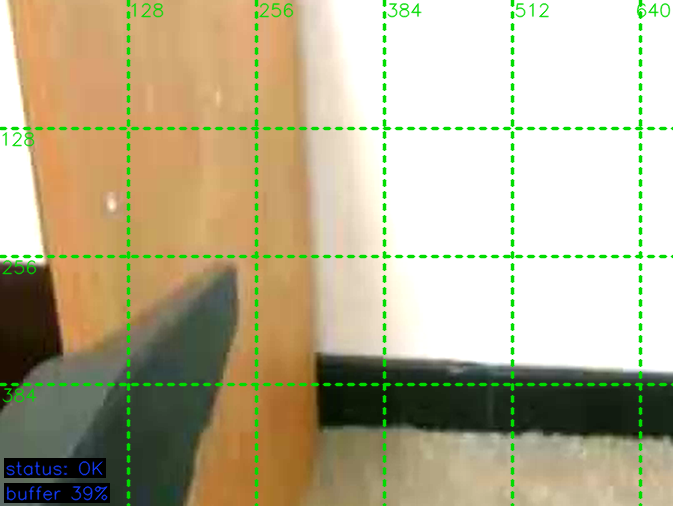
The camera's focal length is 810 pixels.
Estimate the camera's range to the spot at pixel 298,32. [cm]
67.0 cm
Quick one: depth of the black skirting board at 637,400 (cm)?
71.5 cm
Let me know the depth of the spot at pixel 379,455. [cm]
76.2 cm
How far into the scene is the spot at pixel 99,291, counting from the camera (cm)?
40.3 cm
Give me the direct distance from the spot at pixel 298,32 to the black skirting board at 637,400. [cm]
38.7 cm
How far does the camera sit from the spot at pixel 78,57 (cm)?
37.6 cm
